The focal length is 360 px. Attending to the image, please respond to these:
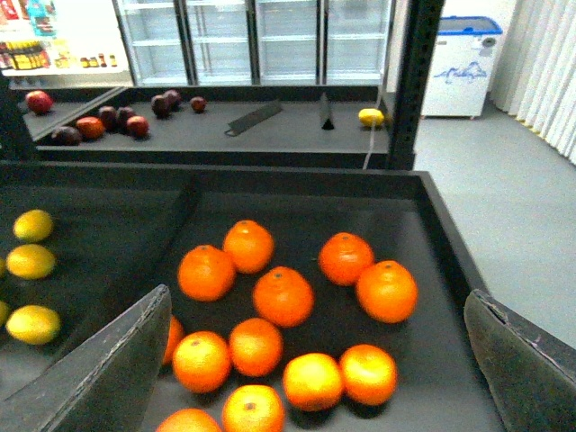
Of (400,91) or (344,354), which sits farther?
(400,91)

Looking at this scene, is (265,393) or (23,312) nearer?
(265,393)

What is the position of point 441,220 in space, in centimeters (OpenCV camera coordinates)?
(32.0, -0.1, 74.8)

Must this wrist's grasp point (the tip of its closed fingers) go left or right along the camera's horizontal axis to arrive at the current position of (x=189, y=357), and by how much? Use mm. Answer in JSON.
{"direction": "left", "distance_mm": 137}

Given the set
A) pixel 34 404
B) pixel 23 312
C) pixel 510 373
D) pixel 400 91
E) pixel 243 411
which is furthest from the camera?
pixel 400 91

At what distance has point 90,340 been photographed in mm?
75

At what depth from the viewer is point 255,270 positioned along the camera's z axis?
0.681 m

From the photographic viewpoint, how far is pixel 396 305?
1.785 ft

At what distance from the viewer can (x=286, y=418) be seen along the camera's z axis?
45.5 centimetres

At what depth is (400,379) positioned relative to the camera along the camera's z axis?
500 millimetres

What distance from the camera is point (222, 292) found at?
62.3cm

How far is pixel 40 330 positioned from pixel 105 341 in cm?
58.5

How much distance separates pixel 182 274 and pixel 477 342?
22.72 inches

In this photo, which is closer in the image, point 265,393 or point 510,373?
point 510,373

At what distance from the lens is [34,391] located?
62 mm

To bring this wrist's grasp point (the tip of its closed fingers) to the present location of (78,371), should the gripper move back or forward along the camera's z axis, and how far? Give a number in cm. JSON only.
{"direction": "back", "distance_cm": 3.3}

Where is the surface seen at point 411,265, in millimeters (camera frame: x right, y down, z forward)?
(246, 89, 713)

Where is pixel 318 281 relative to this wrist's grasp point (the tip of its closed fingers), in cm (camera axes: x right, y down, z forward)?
(4.9, 9.4, 58.5)

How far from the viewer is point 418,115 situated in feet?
2.802

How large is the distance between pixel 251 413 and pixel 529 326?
38.6 centimetres

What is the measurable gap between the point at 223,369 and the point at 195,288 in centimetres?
16.6

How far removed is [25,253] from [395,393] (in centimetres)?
70.9

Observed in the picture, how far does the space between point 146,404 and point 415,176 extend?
892mm

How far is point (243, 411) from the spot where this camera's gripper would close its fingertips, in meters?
0.365

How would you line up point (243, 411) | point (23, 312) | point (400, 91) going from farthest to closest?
1. point (400, 91)
2. point (23, 312)
3. point (243, 411)

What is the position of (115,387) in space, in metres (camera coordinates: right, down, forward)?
(-0.036, 0.034, 0.073)

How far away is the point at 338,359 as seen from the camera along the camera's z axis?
0.532m
